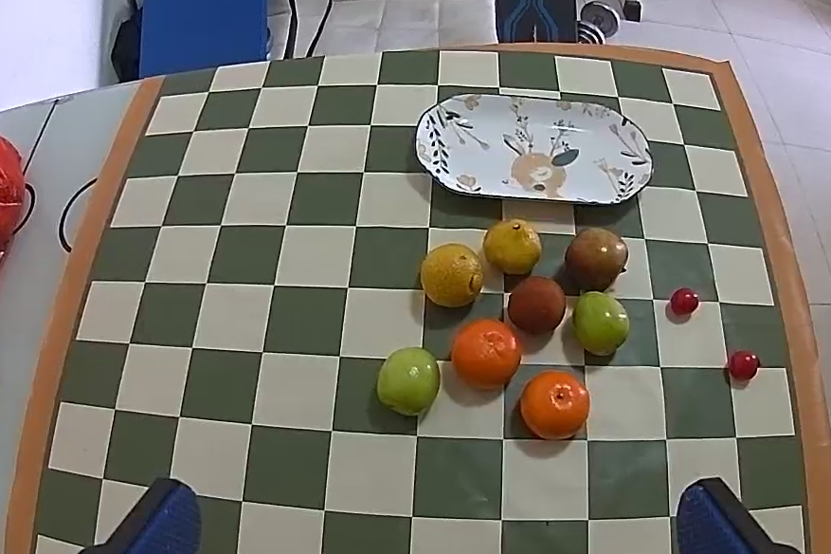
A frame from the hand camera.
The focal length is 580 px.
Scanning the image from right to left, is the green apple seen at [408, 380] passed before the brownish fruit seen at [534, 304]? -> no
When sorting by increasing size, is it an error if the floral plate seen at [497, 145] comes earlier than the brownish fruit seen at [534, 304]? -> yes
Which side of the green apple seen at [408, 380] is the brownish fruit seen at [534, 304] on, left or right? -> right
